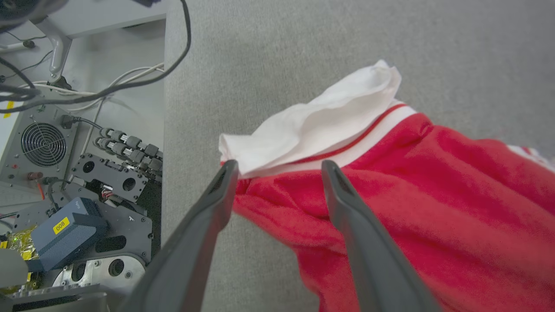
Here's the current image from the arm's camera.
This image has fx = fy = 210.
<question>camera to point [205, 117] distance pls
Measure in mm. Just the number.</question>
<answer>195</answer>
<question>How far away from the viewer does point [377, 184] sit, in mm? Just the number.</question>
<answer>136</answer>
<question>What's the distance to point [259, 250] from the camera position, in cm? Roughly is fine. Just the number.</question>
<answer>15</answer>
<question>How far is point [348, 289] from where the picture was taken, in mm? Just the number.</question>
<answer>126</answer>
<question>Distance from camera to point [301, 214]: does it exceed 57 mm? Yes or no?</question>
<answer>yes</answer>
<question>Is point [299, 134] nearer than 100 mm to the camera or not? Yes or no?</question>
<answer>no</answer>
